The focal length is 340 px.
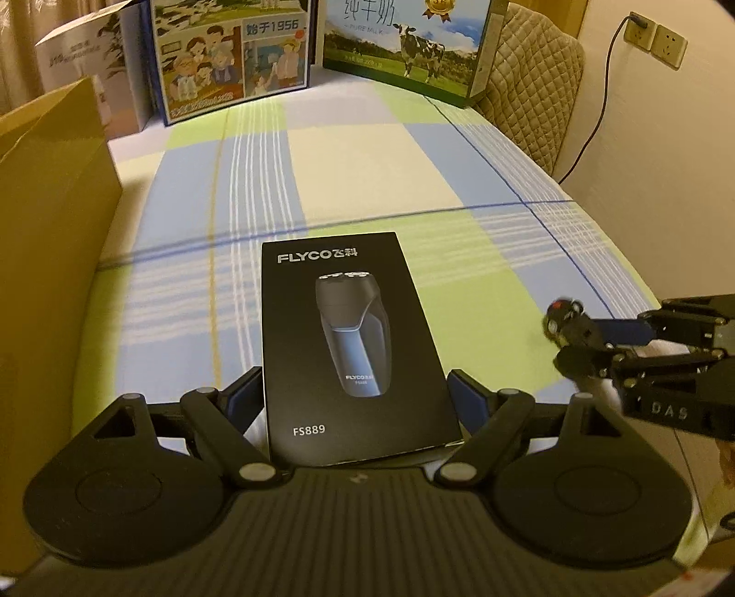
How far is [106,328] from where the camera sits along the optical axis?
18.7 cm

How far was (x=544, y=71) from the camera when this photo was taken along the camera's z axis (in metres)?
0.596

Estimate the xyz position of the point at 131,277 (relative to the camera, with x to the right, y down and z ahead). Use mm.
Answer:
(-170, -10, 216)

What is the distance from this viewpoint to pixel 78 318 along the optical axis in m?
0.178

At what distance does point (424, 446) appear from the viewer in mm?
121

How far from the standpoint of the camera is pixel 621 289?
0.254 m

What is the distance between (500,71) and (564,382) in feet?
2.175

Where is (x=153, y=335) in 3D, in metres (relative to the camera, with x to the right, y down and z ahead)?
(-0.132, 0.029, 0.190)

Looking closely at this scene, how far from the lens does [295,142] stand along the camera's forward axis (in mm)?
345

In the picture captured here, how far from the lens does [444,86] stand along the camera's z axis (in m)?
0.445

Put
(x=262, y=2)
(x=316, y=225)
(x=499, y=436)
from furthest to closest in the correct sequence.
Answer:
(x=262, y=2) > (x=316, y=225) > (x=499, y=436)

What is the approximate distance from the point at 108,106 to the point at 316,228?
0.346 meters

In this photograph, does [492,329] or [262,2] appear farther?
[262,2]

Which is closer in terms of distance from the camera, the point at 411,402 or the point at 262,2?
the point at 411,402

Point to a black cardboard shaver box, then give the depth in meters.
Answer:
(349, 345), 0.146 meters

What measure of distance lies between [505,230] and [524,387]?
151 mm

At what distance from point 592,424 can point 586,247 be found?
11.02 inches

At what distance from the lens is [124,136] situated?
13.65 inches
